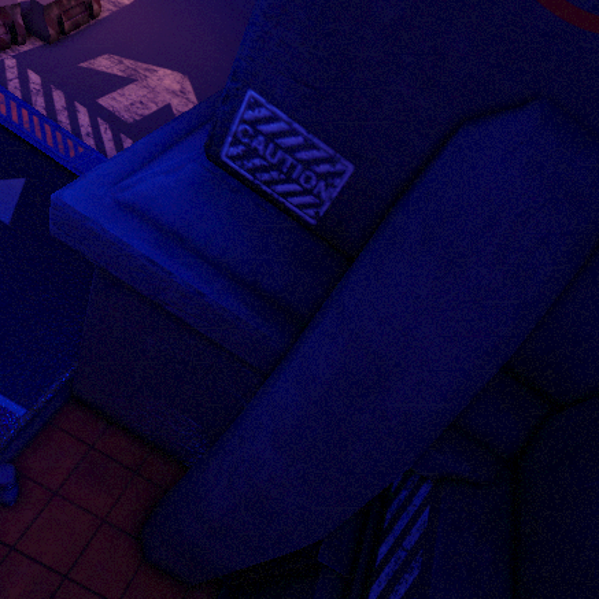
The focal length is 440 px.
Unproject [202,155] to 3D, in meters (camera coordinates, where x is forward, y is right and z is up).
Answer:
(3.56, -0.77, 1.13)

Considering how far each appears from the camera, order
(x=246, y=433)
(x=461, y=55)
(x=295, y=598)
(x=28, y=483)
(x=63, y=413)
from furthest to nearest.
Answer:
(x=63, y=413) → (x=28, y=483) → (x=295, y=598) → (x=246, y=433) → (x=461, y=55)

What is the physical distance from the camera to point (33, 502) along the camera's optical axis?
17.6ft

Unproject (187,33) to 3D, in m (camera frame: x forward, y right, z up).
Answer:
(14.24, -3.50, 8.26)

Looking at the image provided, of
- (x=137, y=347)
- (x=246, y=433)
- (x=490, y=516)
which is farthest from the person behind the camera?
(x=137, y=347)

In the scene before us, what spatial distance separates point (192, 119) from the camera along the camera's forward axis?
462 cm

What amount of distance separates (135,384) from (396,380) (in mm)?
3744

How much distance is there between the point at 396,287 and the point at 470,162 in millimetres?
845

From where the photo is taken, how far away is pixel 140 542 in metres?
5.62

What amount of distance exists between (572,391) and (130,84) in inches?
469

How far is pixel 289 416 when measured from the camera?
2.93 metres

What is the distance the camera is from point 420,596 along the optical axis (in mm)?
3215

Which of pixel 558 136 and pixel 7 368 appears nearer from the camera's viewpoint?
pixel 558 136

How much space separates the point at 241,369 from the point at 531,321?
2.66 meters

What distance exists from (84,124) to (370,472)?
999 cm

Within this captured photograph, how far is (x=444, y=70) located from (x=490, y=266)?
1.16m

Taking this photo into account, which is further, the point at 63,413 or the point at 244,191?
the point at 63,413

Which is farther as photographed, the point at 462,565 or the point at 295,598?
the point at 295,598

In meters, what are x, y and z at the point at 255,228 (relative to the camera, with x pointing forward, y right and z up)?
(3.58, -0.35, 0.56)

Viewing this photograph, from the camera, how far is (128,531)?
222 inches

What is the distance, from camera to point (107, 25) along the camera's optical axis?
1246 centimetres

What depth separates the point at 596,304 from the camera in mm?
3119

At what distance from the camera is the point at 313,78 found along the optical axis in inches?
113
